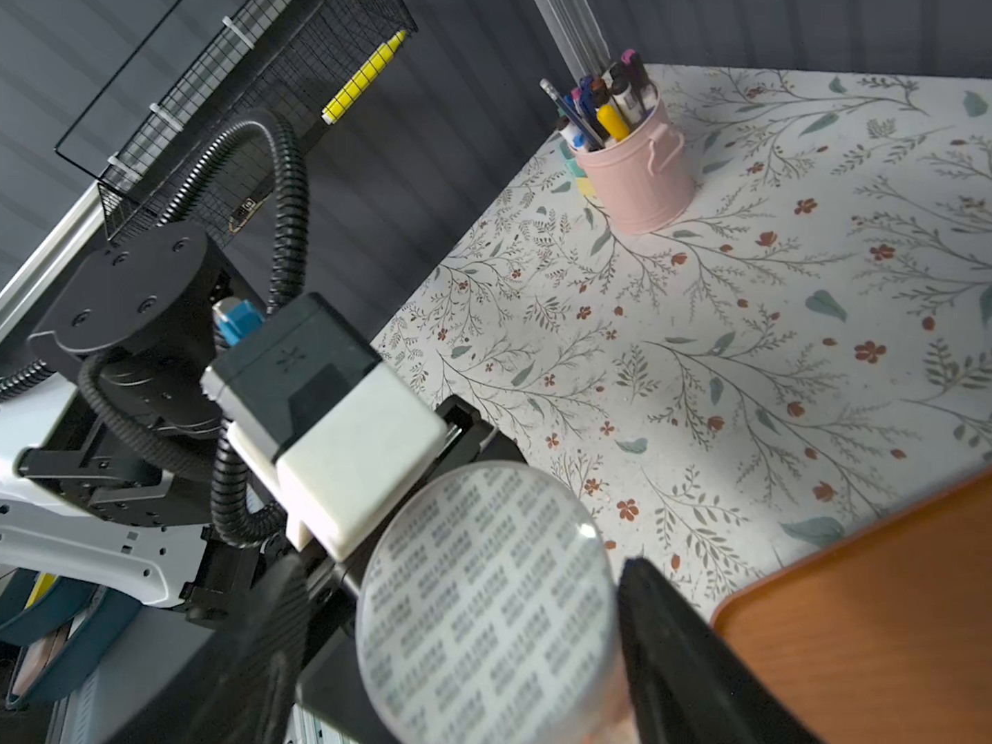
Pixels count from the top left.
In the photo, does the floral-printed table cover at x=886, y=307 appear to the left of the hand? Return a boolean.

false

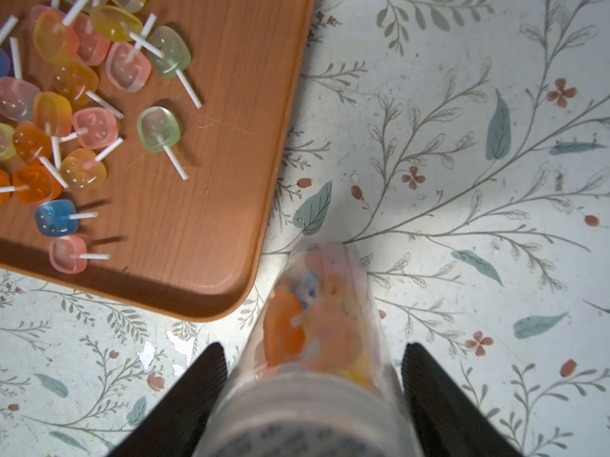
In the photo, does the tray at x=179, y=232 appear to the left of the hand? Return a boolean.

true

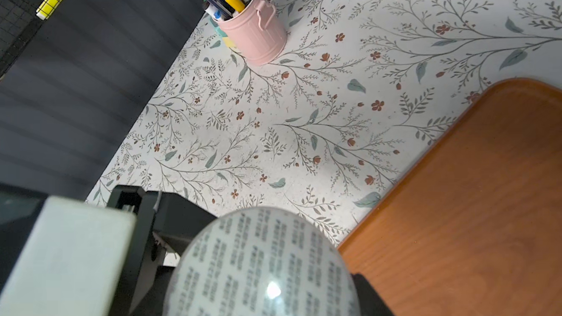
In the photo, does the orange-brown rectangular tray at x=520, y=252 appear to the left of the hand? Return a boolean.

false

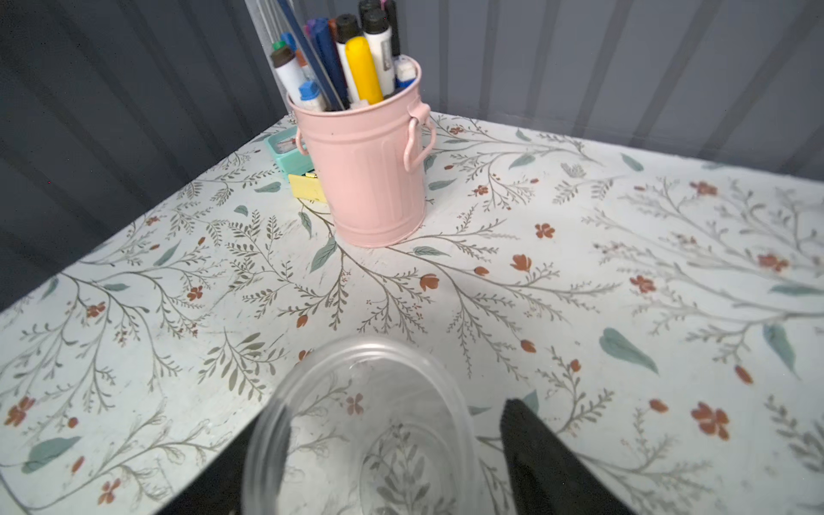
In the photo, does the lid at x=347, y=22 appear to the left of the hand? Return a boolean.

true

